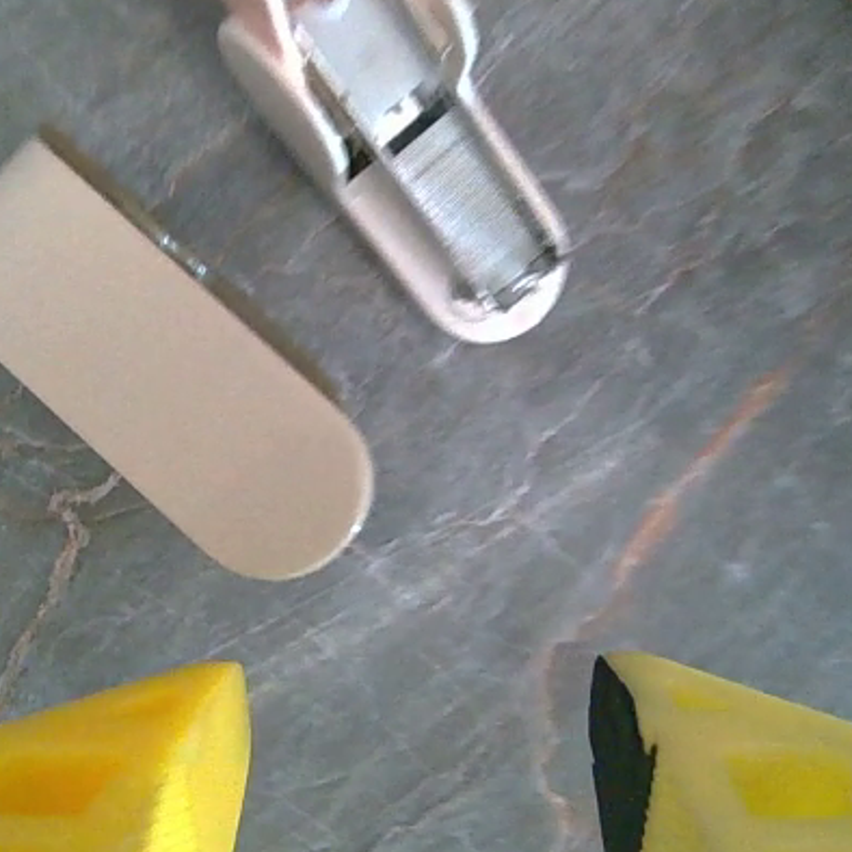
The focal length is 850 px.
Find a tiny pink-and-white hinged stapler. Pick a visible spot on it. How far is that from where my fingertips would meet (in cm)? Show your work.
Where the fingertips would meet: pixel (417, 699), depth ≈ 9.4 cm
Tiny pink-and-white hinged stapler: pixel (347, 35), depth ≈ 11.4 cm
Forward = object depth - fingertip depth = 11.4 - 9.4 = 2.0 cm
Right of the fingertips ≈ -0.9 cm
Down from the fingertips ≈ -8.2 cm
Straight-line distance = sqrt(forward^2 + right^2 + down^2) = sqrt(2.0^2 + (-0.9)^2 + (-8.2)^2) = 8.5 cm
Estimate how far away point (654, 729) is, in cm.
7.2
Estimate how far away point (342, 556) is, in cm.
15.1
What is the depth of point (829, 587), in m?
0.186
